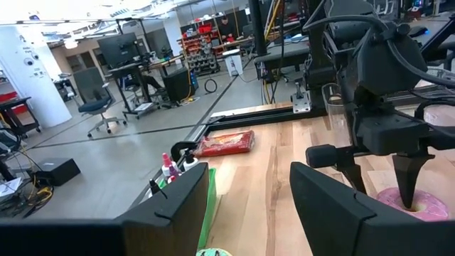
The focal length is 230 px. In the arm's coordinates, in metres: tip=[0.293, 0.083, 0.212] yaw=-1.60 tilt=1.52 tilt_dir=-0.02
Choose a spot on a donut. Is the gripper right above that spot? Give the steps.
Donut: pixel (429, 210)
Going straight down, the gripper lands: below the picture
Gap right in the picture ~ 0.197 m
Gap up in the picture ~ 0.136 m
Picture right, in the arm's axes = (cos(yaw), sin(yaw)) = (cos(-1.60), sin(-1.60)) = (-0.029, -1.000)
Picture up, in the arm's axes = (-sin(yaw), cos(yaw)) = (1.000, -0.029)
Move = gap right * picture right + gap up * picture up = 0.197 * (-0.029, -1.000) + 0.136 * (1.000, -0.029) = (0.130, -0.201) m
Target = tip + move = (0.293, 0.083) + (0.130, -0.201) = (0.423, -0.118) m
Length of the move = sqrt(0.130**2 + (-0.201)**2) = 0.239 m
Lined up (within 0.02 m)? 0.239 >= 0.02, so no
